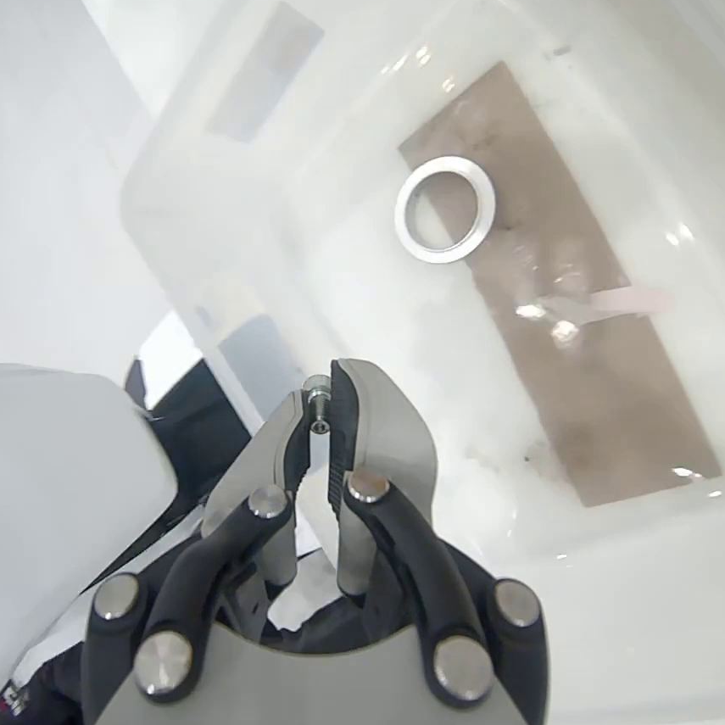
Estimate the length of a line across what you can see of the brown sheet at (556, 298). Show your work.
Real size ≈ 21.7 cm
Edge pixels: (455, 98), (654, 492)
Size in pixels = sqrt((654 - 455)^2 + (492 - 98)^2) = 441 px
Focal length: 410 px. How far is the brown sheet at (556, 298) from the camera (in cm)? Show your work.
Depth = focal length * real size / size in pixels = 410 * 21.7 / 441 = 20.2 cm
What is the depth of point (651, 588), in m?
0.207
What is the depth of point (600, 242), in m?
0.184
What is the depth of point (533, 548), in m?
0.232
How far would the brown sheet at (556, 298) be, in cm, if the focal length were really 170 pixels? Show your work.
Depth = focal length * real size / size in pixels = 170 * 21.7 / 441 = 8.4 cm
